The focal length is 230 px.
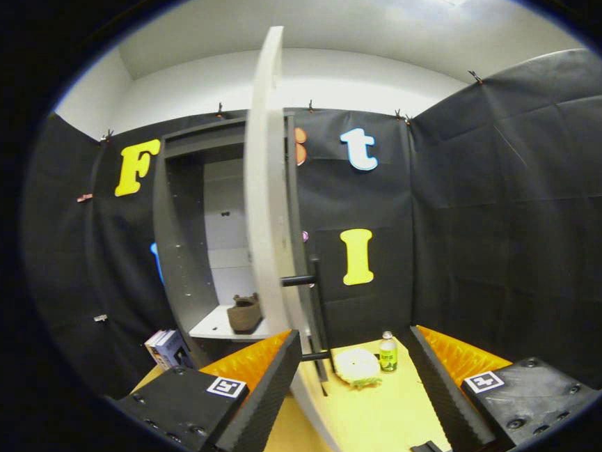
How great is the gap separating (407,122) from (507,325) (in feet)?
4.14

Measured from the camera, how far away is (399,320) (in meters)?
1.06

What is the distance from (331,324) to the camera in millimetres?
1028

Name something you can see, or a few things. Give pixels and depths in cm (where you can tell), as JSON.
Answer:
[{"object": "black bar handle", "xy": [320, 303]}, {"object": "white shelf", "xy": [213, 326], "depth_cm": 56.7}, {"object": "brown shoe", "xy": [244, 313], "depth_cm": 54.2}, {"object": "yellow table", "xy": [376, 421]}, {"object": "small green bottle", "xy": [388, 352], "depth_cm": 58.5}, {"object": "dark shoe cabinet", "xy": [181, 253], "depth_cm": 61.1}]

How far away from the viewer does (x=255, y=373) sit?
9.3 centimetres

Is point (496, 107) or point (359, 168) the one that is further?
point (359, 168)

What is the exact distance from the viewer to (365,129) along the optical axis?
3.436 feet

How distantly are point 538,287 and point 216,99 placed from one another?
164.8cm

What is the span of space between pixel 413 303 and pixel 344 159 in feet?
3.09

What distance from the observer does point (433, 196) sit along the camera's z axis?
37.00 inches

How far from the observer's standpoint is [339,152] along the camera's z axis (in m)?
1.03

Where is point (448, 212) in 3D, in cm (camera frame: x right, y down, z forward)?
(63.5, -7.7, 84.4)

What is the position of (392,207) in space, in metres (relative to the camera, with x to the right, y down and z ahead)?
(0.449, -0.107, 1.059)

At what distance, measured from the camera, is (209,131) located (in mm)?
512

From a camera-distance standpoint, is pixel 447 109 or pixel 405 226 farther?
pixel 405 226

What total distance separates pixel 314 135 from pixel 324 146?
3.18 inches

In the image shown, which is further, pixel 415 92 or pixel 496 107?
pixel 415 92

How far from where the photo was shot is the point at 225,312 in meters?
0.70
